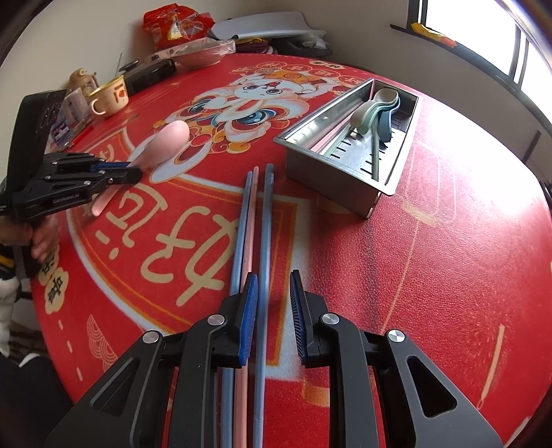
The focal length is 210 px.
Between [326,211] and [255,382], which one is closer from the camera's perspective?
[255,382]

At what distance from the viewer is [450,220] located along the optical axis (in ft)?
0.507

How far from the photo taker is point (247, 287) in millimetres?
102

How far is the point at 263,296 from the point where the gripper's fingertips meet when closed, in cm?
0.9

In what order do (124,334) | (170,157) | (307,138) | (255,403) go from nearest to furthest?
1. (255,403)
2. (124,334)
3. (307,138)
4. (170,157)

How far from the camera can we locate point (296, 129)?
16.3 cm

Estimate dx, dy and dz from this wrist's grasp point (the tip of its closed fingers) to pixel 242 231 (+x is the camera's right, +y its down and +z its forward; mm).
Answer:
(-23, -35, 27)

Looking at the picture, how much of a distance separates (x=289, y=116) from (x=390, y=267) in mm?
220

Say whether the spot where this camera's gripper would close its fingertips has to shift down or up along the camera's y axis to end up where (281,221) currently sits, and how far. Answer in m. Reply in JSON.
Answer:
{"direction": "up", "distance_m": 0.042}

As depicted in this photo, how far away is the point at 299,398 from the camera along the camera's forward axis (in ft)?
0.309

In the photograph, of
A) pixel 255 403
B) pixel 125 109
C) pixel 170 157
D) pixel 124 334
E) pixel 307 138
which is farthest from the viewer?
pixel 125 109

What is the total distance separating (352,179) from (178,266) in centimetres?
13.9

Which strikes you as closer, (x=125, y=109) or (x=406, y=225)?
(x=406, y=225)

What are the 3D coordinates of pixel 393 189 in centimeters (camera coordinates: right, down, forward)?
(8.0, -2.6, 12.3)

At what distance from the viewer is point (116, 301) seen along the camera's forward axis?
0.129 meters

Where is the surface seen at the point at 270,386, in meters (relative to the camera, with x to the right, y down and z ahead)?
(-0.001, 0.091, 0.099)

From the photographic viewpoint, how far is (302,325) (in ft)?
0.257

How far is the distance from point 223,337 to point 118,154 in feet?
1.027

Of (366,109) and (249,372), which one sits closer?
(249,372)

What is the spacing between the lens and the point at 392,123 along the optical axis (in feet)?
0.816

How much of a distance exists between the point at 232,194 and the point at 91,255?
0.156m

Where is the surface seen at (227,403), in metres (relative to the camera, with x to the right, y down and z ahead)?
(-0.025, 0.101, 0.091)

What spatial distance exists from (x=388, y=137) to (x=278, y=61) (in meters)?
0.448

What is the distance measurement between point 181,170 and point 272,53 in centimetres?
91.4

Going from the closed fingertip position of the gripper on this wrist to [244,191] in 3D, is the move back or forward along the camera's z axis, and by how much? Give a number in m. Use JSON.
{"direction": "forward", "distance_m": 0.049}

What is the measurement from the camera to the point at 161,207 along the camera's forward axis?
0.582 feet

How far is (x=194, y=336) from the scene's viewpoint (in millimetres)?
65
